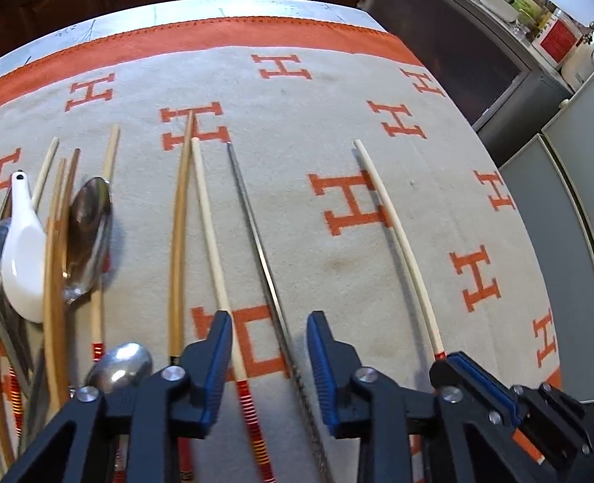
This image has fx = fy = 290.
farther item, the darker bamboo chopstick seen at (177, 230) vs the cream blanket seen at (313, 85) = The cream blanket.
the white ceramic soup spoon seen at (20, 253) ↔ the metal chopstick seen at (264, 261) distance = 140mm.
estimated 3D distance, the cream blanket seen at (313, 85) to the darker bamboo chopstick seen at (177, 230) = 175mm.
